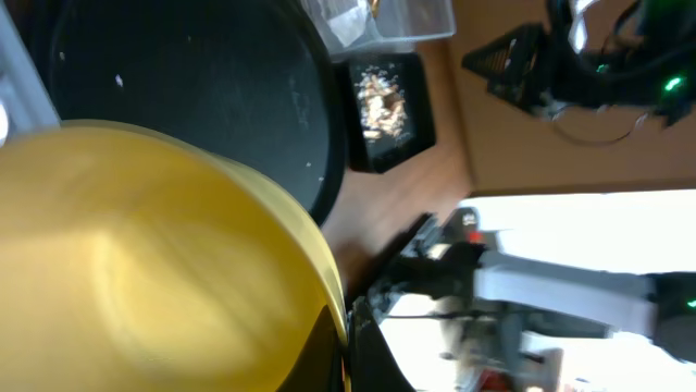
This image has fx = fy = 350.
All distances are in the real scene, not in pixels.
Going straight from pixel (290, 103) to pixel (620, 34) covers 376mm.
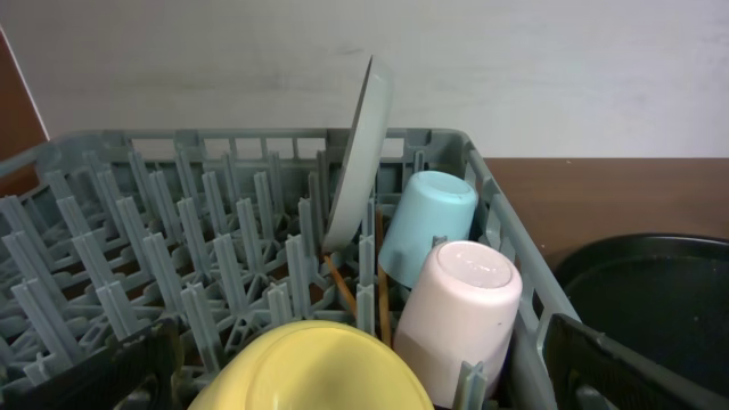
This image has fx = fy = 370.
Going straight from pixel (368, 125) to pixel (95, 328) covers 268mm.
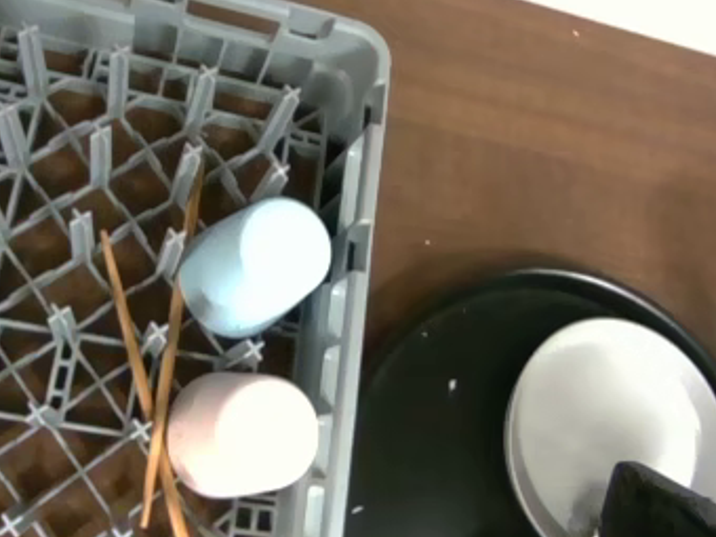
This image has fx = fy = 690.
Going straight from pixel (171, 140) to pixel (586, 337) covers 344mm.
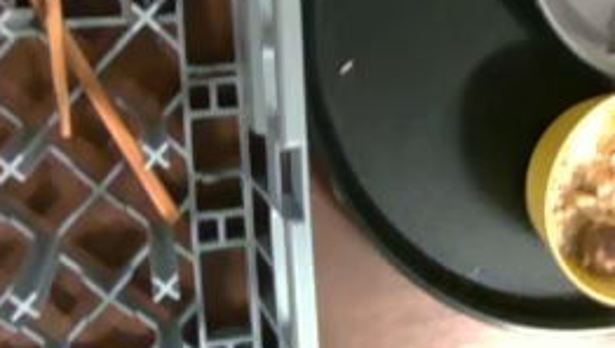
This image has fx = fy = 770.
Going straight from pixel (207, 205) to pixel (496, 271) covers 173mm.
